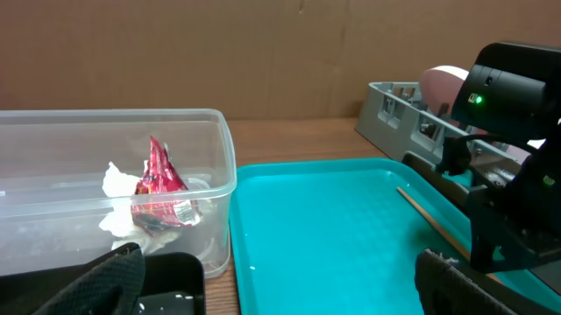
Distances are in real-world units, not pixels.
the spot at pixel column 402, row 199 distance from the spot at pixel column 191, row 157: 306 mm
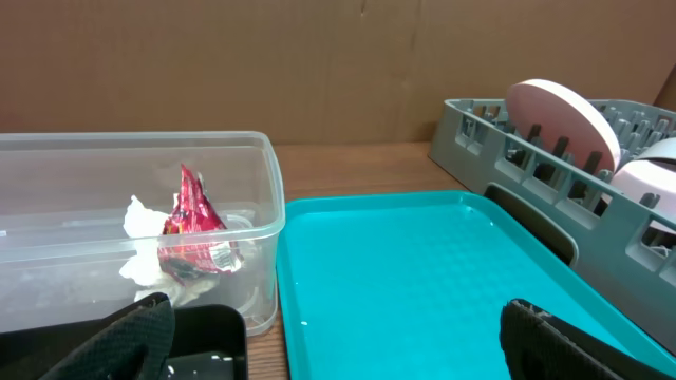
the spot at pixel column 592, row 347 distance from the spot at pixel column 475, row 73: 665 mm
